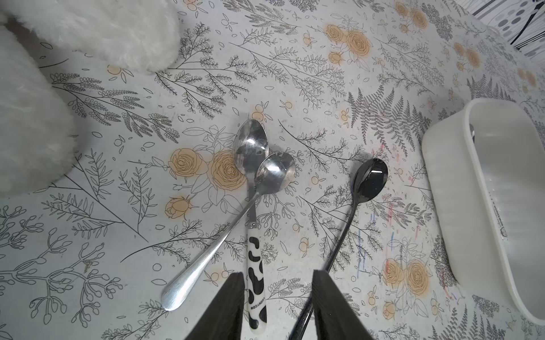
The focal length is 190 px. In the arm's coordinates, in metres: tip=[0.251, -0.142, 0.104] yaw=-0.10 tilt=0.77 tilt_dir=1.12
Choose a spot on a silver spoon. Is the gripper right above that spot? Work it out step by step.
Silver spoon: pixel (275, 175)
Where the gripper would land: (245, 253)
Gap right in the picture ~ 0.023 m
Gap up in the picture ~ 0.066 m
Picture right, in the arm's axes = (cos(yaw), sin(yaw)) = (cos(-0.10), sin(-0.10)) = (0.995, -0.100)
Picture up, in the arm's axes = (-sin(yaw), cos(yaw)) = (0.100, 0.995)
Move = gap right * picture right + gap up * picture up = 0.023 * (0.995, -0.100) + 0.066 * (0.100, 0.995) = (0.029, 0.063) m
New position = tip + move = (0.251, -0.142) + (0.029, 0.063) = (0.280, -0.079) m
Length of the move = sqrt(0.029**2 + 0.063**2) = 0.069 m
Lined up (within 0.02 m)? 0.069 >= 0.02, so no
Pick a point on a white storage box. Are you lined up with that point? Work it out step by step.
White storage box: pixel (470, 170)
Where the gripper would land: (245, 253)
Gap right in the picture ~ 0.246 m
Gap up in the picture ~ 0.079 m
Picture right, in the arm's axes = (cos(yaw), sin(yaw)) = (cos(-0.10), sin(-0.10)) = (0.995, -0.100)
Picture up, in the arm's axes = (-sin(yaw), cos(yaw)) = (0.100, 0.995)
Move = gap right * picture right + gap up * picture up = 0.246 * (0.995, -0.100) + 0.079 * (0.100, 0.995) = (0.253, 0.054) m
New position = tip + move = (0.251, -0.142) + (0.253, 0.054) = (0.504, -0.088) m
Length of the move = sqrt(0.253**2 + 0.054**2) = 0.259 m
Lined up (within 0.02 m)? 0.259 >= 0.02, so no
